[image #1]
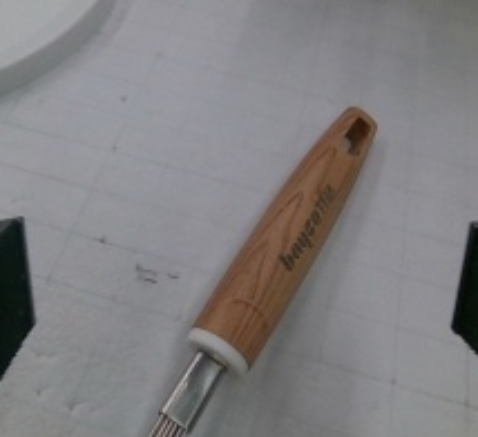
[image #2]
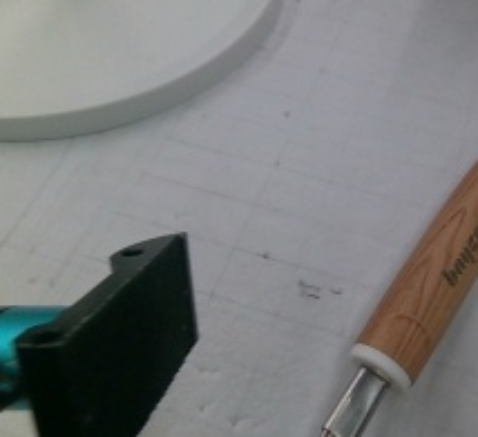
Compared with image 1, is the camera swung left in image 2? yes
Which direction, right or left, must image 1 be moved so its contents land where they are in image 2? right
